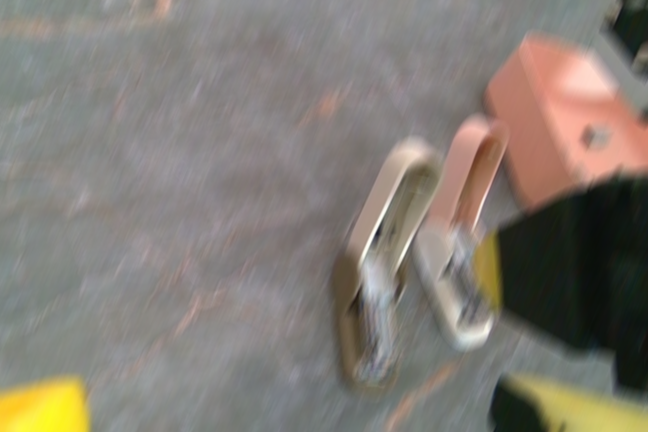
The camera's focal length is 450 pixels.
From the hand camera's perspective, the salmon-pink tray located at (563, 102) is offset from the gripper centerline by 7 mm up.
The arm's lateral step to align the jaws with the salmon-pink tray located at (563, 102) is 235 mm to the right.
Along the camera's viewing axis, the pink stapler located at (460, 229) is 244 mm out.
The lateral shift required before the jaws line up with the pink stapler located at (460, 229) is 93 mm to the right.
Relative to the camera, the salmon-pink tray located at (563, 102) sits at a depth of 383 mm.
